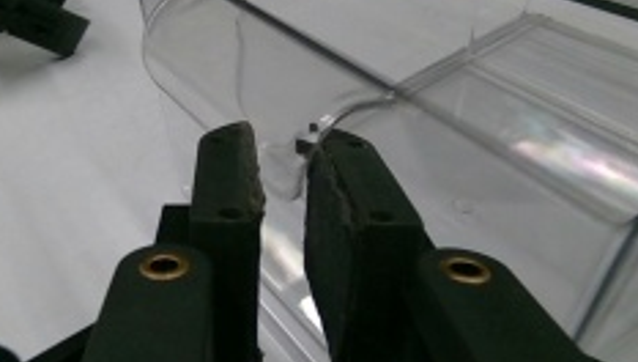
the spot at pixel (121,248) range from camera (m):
0.214
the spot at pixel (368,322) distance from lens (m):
0.083
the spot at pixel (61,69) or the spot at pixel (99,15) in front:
spot at pixel (61,69)
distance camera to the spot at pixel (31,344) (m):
0.183
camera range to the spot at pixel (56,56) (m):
0.318
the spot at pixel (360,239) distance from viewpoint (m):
0.079
